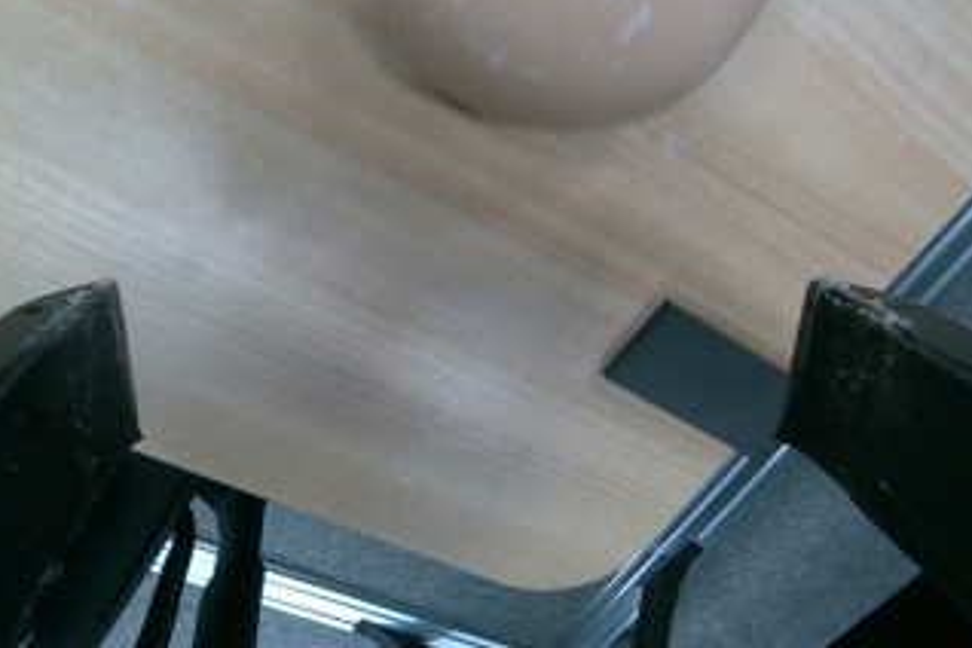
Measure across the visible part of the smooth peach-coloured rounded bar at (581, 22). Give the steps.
True span ≈ 5.0 cm
Opposite edges: (380, 22), (753, 22)
Span in the image = 753 - 380 = 373 px
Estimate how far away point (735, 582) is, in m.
1.121
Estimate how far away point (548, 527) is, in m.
0.153
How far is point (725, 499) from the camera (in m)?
1.046
